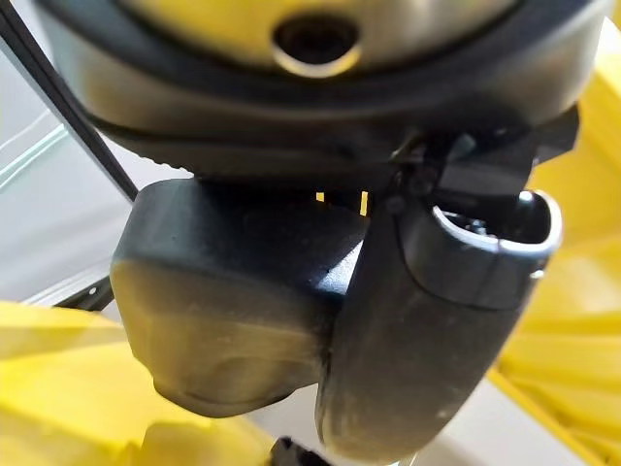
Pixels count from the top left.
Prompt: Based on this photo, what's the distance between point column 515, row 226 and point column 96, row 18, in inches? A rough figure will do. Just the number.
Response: 3

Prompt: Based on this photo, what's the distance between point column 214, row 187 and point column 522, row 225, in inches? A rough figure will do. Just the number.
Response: 3

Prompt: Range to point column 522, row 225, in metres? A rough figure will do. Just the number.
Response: 0.06

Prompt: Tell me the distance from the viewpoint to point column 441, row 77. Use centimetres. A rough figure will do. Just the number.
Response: 5

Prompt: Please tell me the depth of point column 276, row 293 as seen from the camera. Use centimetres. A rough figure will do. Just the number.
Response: 8

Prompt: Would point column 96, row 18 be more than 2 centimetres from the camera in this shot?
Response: yes

